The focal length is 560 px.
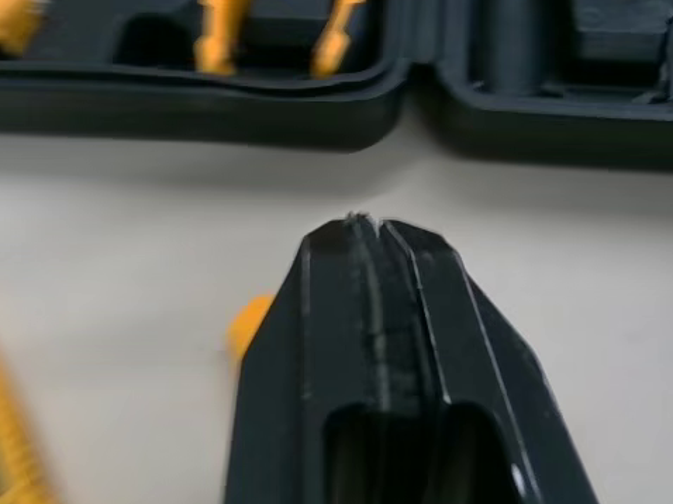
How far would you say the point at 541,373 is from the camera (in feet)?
0.20

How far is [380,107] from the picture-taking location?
0.523ft

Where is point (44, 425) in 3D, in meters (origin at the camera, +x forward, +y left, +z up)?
(0.140, 0.076, -0.045)

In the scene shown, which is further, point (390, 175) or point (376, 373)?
point (390, 175)

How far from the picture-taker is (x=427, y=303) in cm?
6.5

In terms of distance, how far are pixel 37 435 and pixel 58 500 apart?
0.02m

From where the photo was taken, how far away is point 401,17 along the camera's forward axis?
0.17 metres

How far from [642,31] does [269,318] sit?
154mm

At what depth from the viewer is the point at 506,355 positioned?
62 millimetres

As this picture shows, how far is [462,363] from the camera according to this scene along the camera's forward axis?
0.194ft

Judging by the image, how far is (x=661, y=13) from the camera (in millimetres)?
165

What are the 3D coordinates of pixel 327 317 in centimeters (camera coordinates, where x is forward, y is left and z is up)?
(6.3, 0.1, -0.7)

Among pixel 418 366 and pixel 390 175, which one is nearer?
pixel 418 366

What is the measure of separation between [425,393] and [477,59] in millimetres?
138

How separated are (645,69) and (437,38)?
0.06m

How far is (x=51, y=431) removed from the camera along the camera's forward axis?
0.14 m

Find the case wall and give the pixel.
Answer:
(311, 111)
